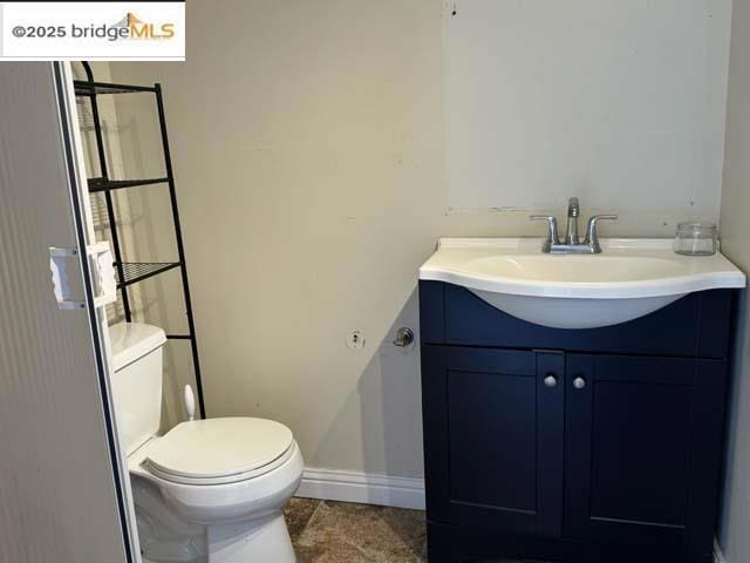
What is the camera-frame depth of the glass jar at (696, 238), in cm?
187.2
